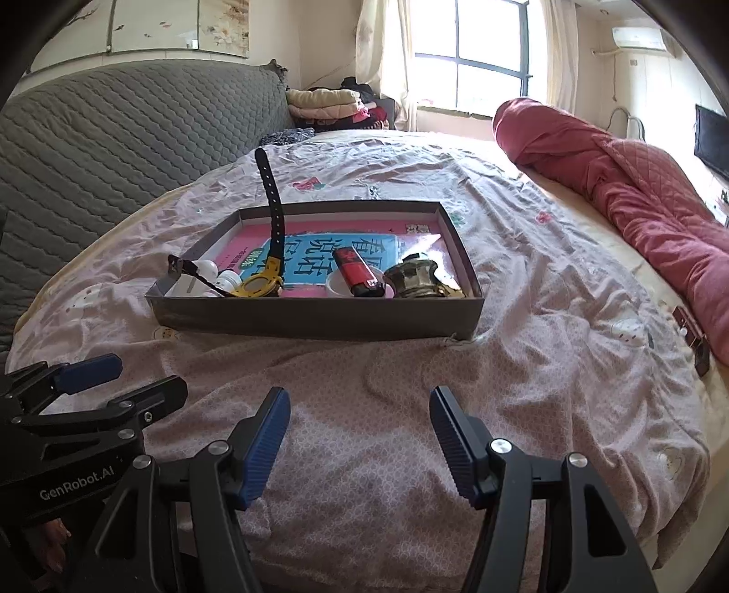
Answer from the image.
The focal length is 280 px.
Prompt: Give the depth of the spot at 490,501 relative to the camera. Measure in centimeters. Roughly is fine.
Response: 6 centimeters.

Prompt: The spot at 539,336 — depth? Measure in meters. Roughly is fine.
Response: 0.20 meters.

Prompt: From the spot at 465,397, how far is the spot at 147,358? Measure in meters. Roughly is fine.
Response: 0.25 meters.

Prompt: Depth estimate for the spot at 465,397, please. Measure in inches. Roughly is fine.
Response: 7 inches.

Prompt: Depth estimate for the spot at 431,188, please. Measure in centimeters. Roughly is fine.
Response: 52 centimeters.

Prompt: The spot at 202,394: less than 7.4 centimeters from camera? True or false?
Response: False.

